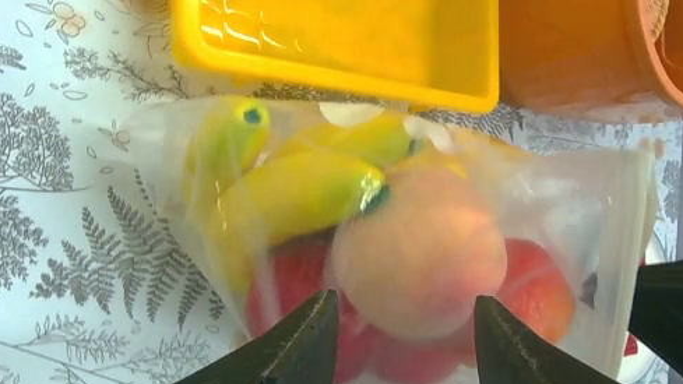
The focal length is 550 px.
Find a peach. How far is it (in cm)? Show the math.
Location: (412, 263)
Opposite edges: (360, 314), (480, 197)
Apparent size = √((480 − 360)² + (314 − 197)²) = 168 px
Real size ≈ 6.6 cm
Depth = focal length × real size ÷ apparent size = 550 × 6.6 ÷ 168 = 21.6 cm
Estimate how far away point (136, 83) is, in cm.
32.1
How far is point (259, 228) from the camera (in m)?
0.238
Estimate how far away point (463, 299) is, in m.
0.205
